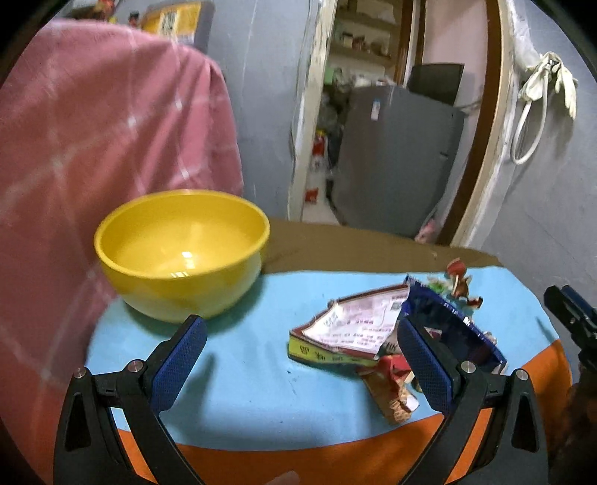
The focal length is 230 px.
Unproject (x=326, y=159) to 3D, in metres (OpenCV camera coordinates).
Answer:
(0.180, -0.622, 1.450)

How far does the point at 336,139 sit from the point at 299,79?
3.373ft

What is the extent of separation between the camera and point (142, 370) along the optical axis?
0.06m

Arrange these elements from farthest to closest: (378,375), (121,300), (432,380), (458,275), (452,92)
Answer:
(452,92) → (458,275) → (121,300) → (378,375) → (432,380)

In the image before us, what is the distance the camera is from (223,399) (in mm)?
113

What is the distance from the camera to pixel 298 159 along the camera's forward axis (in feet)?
1.91

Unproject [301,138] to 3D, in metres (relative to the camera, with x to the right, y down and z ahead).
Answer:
(0.004, -0.296, 0.552)

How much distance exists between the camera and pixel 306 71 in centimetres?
44.0

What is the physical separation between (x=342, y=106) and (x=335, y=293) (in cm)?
144.2

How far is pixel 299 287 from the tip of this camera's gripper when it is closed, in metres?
0.07

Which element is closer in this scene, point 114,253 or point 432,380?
point 432,380

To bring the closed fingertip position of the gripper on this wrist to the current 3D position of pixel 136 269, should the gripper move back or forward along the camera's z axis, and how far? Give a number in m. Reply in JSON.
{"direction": "forward", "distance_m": 0.027}

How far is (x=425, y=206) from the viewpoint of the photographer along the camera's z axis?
1.09 m

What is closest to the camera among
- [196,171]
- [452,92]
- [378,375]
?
[378,375]

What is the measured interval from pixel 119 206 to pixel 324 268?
8.35 inches

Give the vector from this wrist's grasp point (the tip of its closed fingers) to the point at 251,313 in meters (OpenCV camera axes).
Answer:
(-0.038, 0.014, 0.042)

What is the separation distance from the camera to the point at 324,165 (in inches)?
57.68

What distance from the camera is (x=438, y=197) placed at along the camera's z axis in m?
1.06

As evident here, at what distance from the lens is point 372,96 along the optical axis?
87.7 cm

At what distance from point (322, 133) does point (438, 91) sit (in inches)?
32.93

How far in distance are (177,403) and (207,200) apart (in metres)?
0.18

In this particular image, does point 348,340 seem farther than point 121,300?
No

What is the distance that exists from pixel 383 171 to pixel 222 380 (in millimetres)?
1066

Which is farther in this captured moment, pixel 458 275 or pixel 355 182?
pixel 355 182

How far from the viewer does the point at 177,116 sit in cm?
22.9

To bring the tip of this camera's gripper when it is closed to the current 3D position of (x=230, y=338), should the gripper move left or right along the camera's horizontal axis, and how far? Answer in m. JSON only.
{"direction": "left", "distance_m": 0.050}

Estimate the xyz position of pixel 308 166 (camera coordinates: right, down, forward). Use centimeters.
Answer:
(2.2, -23.5, 60.5)
